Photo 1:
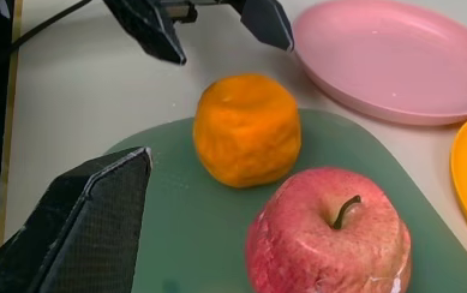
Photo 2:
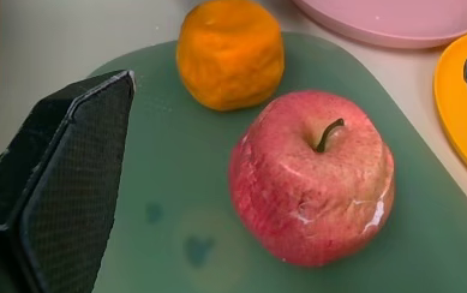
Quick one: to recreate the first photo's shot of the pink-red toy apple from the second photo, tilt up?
yes

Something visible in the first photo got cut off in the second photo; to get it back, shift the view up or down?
up

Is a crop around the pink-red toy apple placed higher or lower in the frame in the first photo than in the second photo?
lower

